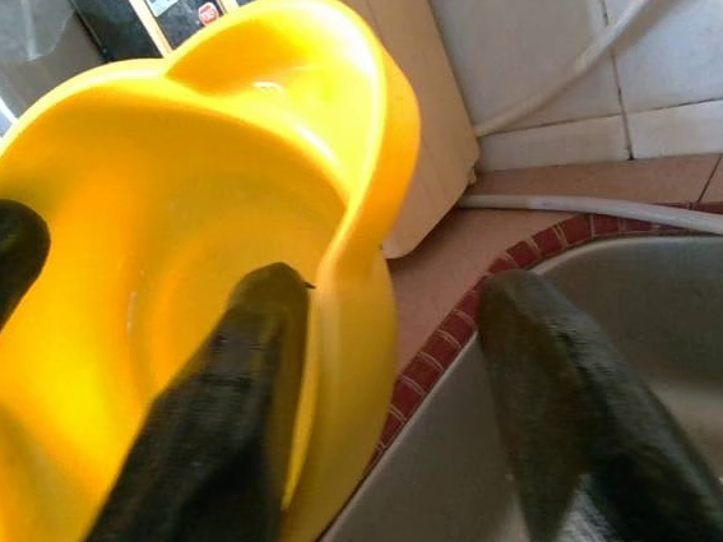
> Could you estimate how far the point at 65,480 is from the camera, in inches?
5 inches, roughly.
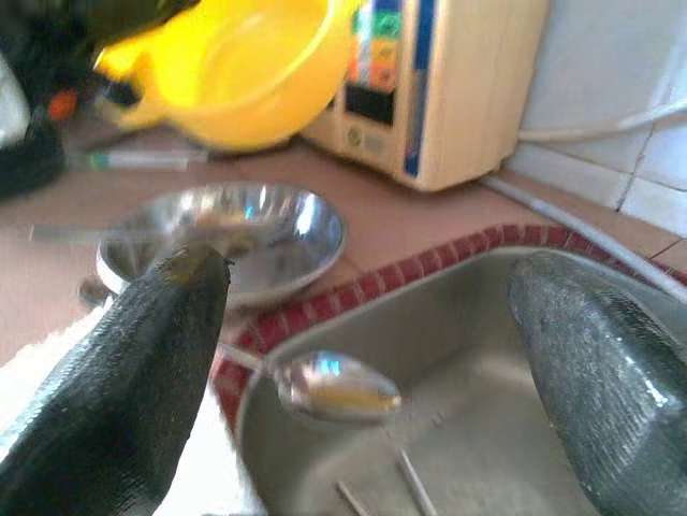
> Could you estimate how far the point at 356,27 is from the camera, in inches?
15 inches, roughly.
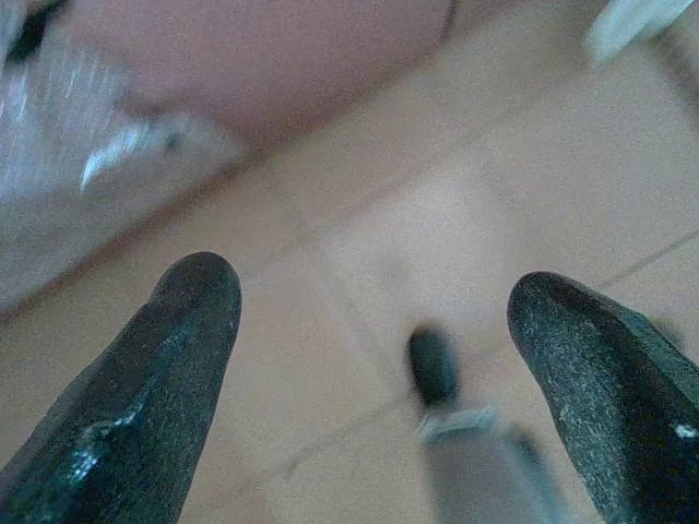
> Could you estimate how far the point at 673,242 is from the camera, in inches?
25 inches, roughly.
